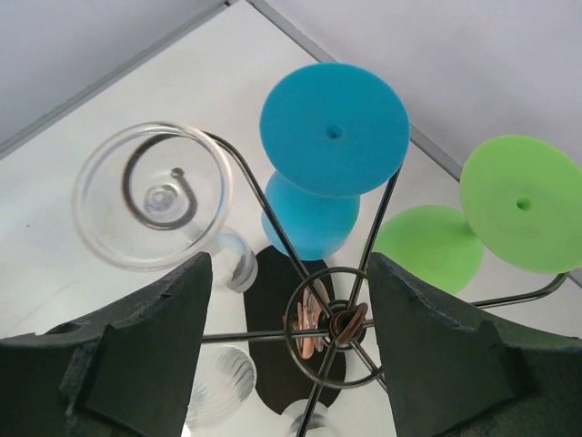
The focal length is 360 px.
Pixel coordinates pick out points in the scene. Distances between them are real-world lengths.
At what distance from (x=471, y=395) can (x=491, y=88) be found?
481 millimetres

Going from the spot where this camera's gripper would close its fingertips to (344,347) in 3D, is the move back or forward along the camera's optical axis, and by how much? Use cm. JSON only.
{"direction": "forward", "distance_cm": 2.3}

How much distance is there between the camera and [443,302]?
0.305 ft

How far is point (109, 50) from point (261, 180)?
1.163 ft

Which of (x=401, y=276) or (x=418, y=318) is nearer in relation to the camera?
(x=418, y=318)

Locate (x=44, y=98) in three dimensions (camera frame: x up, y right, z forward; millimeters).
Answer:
(196, -410, 576)

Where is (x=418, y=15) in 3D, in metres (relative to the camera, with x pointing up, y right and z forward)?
(0.260, 0.160, 0.453)

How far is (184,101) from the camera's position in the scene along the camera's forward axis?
1.872ft

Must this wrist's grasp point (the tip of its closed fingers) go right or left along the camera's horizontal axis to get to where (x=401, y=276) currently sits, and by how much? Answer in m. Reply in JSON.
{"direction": "right", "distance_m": 0.036}

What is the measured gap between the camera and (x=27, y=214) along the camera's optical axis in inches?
19.55

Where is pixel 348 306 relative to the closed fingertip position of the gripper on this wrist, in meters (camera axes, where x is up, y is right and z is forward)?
(-0.026, 0.029, 0.025)

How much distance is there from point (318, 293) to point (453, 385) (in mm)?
108

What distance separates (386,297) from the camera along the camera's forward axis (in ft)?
0.397

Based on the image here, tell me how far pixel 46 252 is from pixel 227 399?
0.315m

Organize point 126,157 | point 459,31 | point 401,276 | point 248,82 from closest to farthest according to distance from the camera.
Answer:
point 401,276 → point 126,157 → point 459,31 → point 248,82

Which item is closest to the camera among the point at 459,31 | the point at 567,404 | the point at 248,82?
the point at 567,404

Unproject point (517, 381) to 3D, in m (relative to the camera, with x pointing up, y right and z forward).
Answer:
(-0.025, 0.034, 0.053)

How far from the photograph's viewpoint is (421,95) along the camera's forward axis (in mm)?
543

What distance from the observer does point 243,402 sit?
17.42 inches

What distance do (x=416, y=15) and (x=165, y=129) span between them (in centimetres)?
42.1

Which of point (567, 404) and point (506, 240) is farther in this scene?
point (506, 240)

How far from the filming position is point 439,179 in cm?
56.1

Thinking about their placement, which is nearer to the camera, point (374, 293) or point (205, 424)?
point (374, 293)

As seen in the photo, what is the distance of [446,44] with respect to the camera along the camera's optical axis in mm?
450

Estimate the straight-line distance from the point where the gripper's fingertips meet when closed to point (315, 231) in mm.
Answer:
133

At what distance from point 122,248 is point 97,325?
0.082 metres

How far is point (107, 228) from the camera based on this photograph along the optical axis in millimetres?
153
